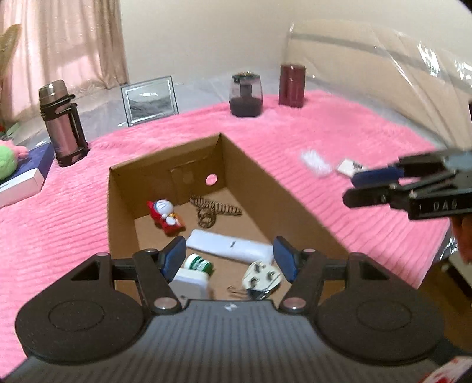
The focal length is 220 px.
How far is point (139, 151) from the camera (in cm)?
59.7
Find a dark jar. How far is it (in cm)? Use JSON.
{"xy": [246, 94], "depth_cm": 74.7}
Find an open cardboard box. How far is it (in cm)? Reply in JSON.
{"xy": [294, 203], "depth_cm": 25.0}
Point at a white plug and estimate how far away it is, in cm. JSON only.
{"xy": [260, 278], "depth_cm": 28.2}
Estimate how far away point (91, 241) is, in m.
0.356
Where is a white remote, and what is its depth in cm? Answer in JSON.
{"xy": [229, 249], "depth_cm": 33.1}
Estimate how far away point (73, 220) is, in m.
0.398
